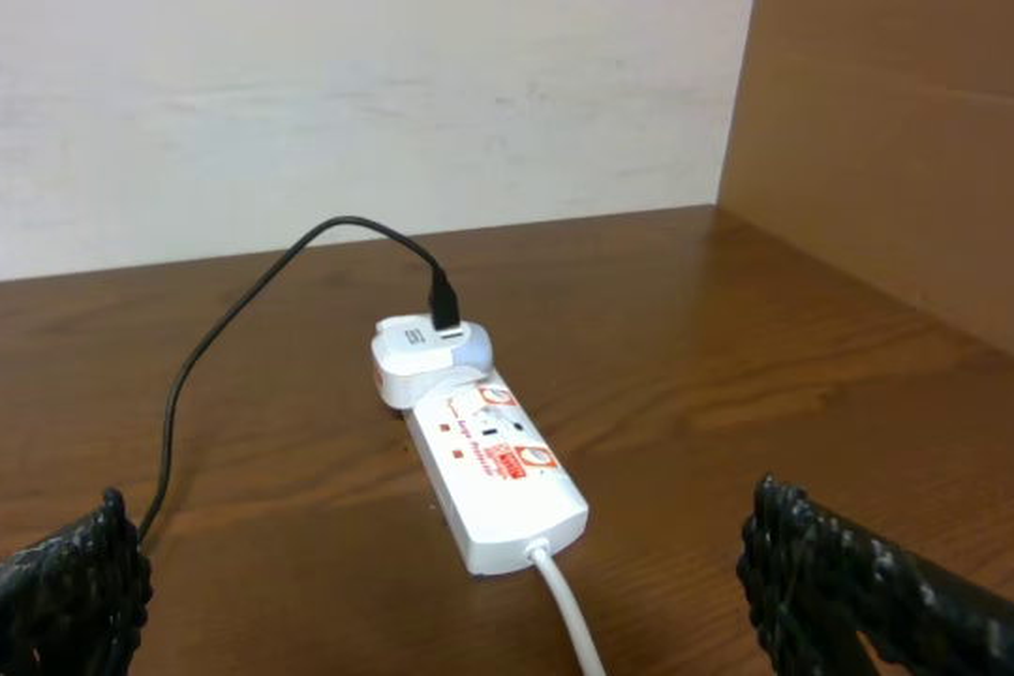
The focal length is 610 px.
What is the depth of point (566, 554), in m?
0.294
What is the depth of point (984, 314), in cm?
44.2
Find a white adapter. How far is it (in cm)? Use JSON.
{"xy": [513, 504], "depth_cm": 29.0}
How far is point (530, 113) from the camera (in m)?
0.600
